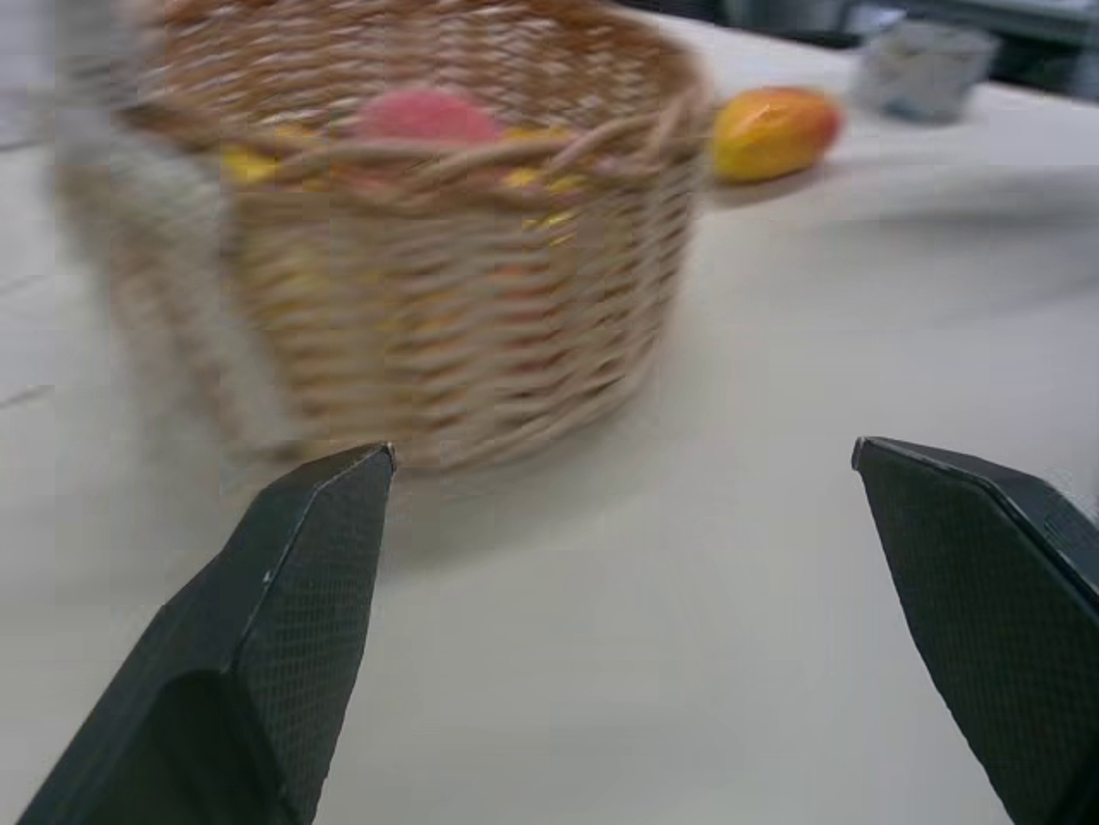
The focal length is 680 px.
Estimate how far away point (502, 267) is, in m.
0.16
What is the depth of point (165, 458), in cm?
21.8
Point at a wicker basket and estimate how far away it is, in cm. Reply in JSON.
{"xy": [466, 327], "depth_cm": 17.1}
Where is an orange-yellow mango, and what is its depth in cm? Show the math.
Position in the image: (771, 133)
Edge pixels: (773, 86), (780, 177)
Apparent span = sqrt((780 - 773)^2 + (177 - 86)^2) = 91 px
Real span ≈ 5.4 cm
Depth = focal length * real span / apparent span = 680 * 5.4 / 91 = 40.4 cm
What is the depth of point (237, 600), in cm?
6.1
